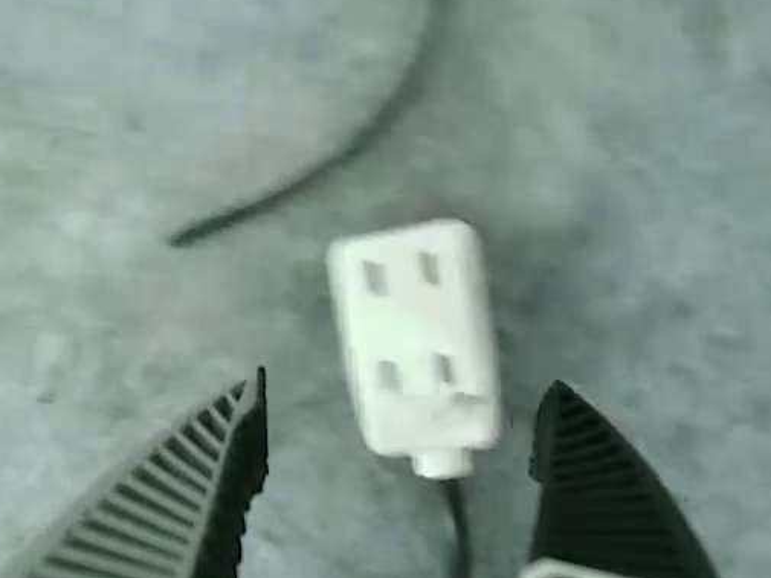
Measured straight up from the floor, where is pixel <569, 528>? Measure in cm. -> 7.0
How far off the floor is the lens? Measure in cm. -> 16.9
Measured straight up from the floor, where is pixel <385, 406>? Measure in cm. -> 2.3
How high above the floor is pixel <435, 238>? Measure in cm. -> 2.4
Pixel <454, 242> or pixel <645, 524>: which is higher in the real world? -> pixel <645, 524>
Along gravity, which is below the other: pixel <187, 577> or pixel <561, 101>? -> pixel <561, 101>
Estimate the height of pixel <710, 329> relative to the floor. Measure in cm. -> 0.0
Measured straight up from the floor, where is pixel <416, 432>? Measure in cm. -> 2.3
